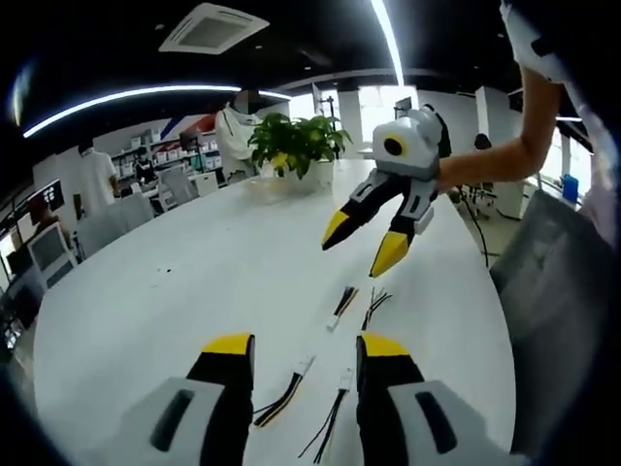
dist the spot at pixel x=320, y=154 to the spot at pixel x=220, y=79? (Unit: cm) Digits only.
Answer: 513.4
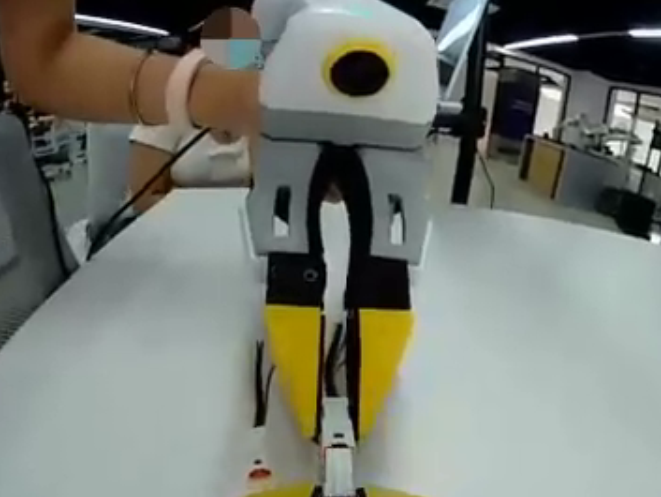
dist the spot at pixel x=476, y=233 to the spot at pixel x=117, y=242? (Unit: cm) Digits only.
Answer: 42.3
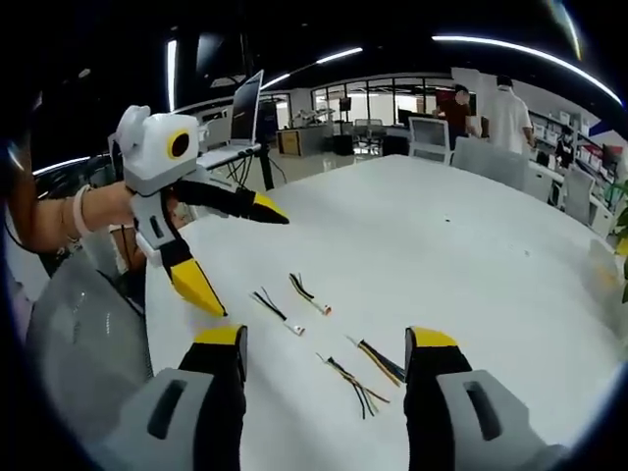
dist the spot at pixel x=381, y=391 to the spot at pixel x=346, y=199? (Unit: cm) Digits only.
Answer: 45.5
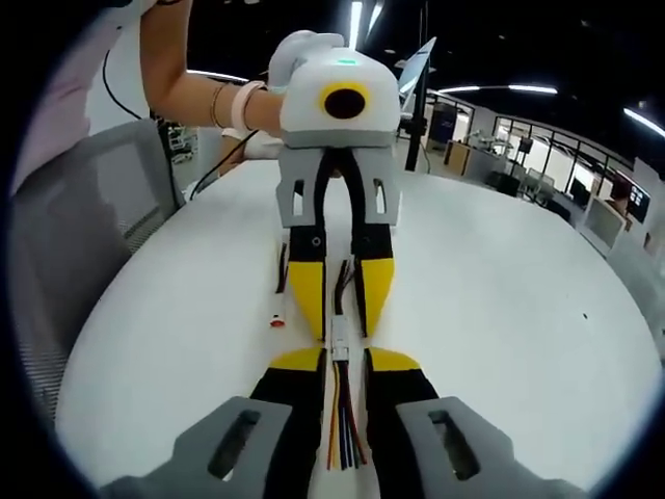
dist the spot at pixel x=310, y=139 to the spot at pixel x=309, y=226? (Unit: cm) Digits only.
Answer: 5.6
